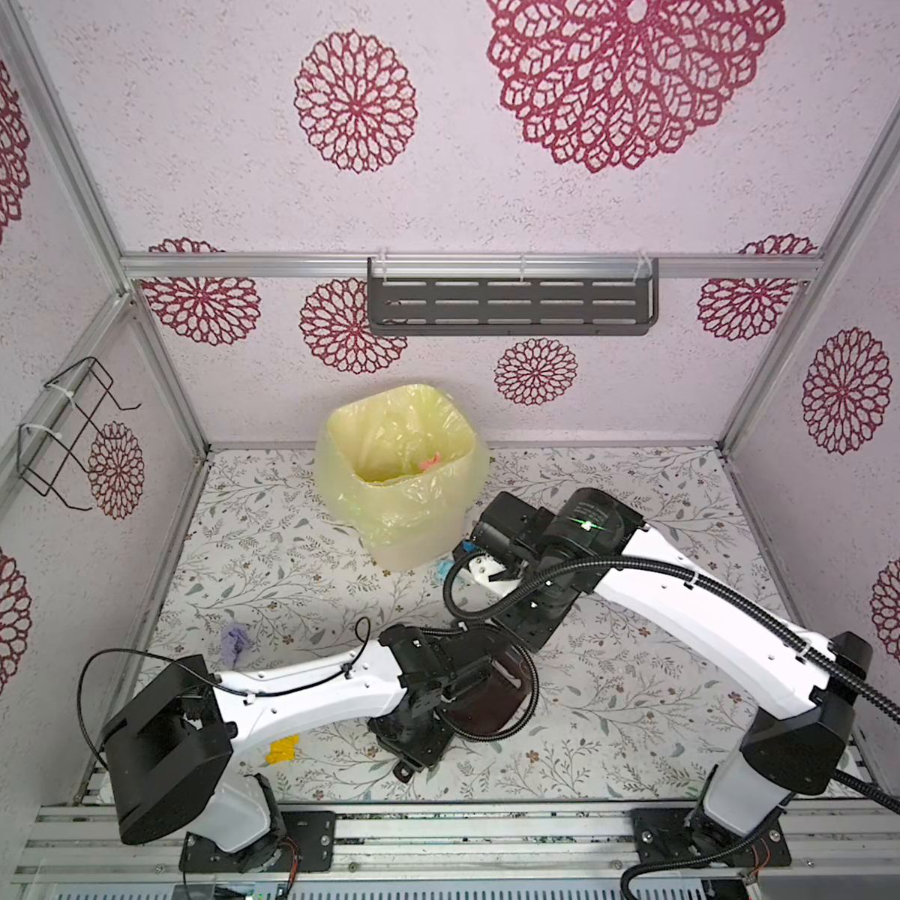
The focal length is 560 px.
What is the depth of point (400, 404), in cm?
96.7
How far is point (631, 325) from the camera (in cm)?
95.5
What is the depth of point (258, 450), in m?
1.223
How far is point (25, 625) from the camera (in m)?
0.761
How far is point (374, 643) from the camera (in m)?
0.567
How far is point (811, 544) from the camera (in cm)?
102.6
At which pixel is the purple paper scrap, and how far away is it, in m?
(235, 640), 0.929 m
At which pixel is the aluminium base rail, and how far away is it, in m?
(838, 839), 0.775 m
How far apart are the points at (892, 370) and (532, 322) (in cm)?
54.9
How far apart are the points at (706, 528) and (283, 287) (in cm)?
91.9
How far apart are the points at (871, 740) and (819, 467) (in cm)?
45.8
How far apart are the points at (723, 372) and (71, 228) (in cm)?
119.6
